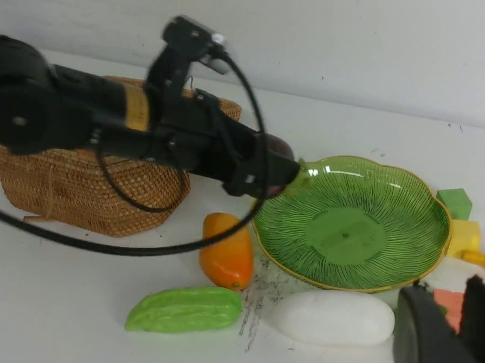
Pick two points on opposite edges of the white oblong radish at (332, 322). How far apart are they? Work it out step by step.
Physical span ~ 5.8 cm
Opposite edges: (332, 290), (332, 345)
Apparent span = 345 - 290 = 55 px
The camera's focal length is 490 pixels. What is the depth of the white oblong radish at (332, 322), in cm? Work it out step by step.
Distance = focal length * physical span / apparent span = 490 * 5.8 / 55 = 51.7 cm
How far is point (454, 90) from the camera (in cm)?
83.6
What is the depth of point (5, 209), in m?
0.734
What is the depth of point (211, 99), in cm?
42.0
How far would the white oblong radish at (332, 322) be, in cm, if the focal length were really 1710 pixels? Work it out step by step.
Distance = focal length * physical span / apparent span = 1710 * 5.8 / 55 = 180.3 cm
